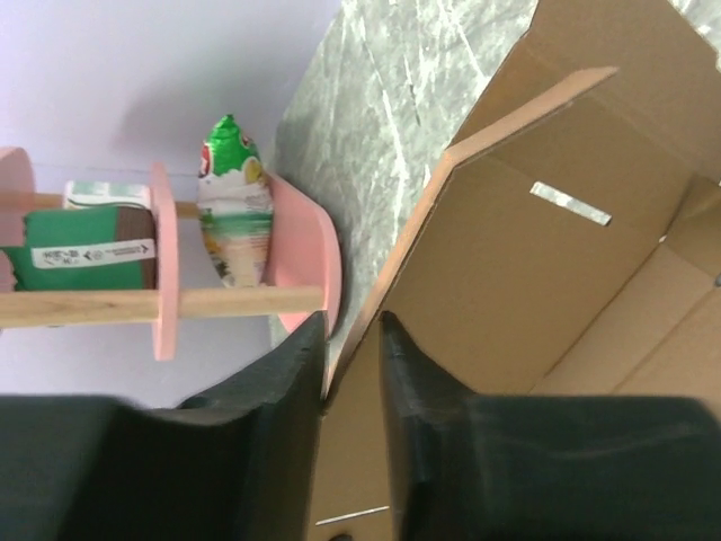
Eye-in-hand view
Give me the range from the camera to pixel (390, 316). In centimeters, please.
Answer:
13.8 centimeters
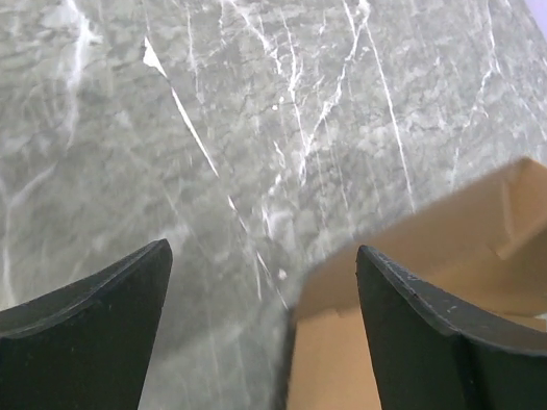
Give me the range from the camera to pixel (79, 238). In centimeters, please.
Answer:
21.1 centimeters
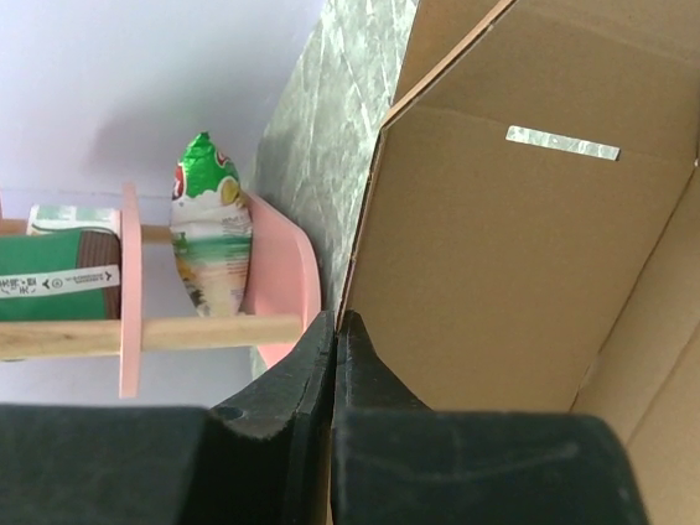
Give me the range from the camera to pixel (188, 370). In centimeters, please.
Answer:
77.6 centimeters
